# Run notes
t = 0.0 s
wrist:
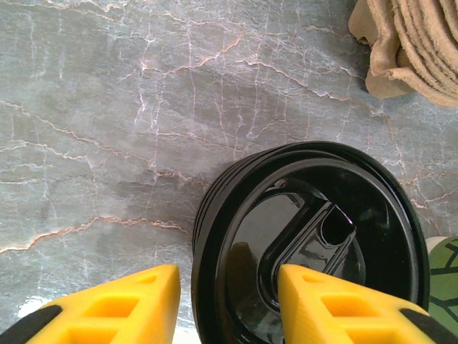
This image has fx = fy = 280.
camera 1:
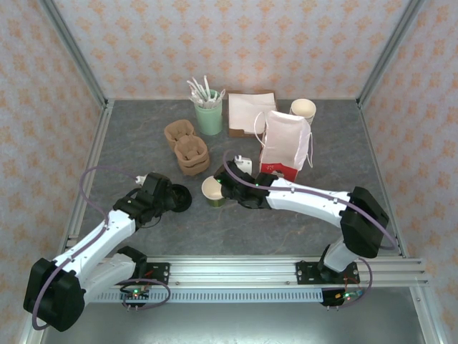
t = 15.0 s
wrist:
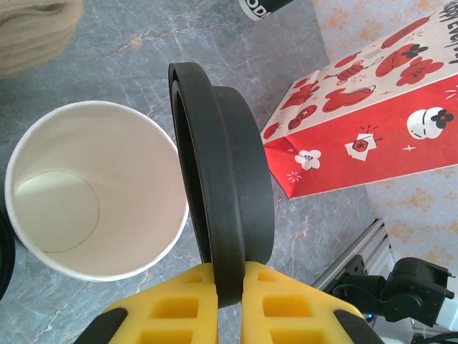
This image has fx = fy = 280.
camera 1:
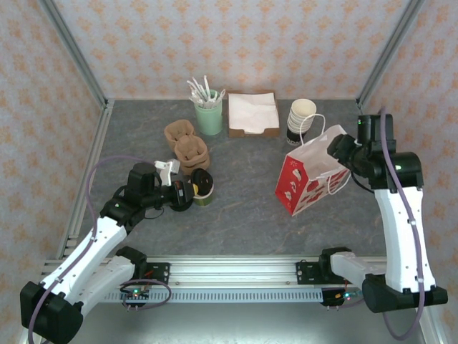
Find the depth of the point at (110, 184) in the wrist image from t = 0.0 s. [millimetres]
144mm or so.

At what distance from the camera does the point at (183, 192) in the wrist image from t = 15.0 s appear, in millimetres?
Around 165mm.

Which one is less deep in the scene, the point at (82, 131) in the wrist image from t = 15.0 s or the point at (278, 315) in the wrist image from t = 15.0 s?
The point at (278, 315) in the wrist image from t = 15.0 s is nearer.

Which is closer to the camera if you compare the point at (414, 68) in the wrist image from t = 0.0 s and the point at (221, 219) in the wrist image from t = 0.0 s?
The point at (221, 219) in the wrist image from t = 0.0 s, it seems.

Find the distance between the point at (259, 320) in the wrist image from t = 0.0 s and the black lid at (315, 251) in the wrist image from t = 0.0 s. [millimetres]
roughly 38mm

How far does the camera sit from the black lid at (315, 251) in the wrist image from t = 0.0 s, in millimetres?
It's 125mm away.

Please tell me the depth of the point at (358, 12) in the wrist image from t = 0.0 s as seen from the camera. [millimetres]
About 173mm from the camera.

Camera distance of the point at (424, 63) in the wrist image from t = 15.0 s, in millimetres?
The depth is 302mm.

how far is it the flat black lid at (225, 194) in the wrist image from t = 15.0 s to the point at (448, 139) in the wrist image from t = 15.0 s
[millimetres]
Just about 321mm.

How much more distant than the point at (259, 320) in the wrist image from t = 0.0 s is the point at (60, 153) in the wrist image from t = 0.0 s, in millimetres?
It's 29mm farther away.

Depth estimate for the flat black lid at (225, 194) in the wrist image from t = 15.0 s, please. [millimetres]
It's 69mm away.

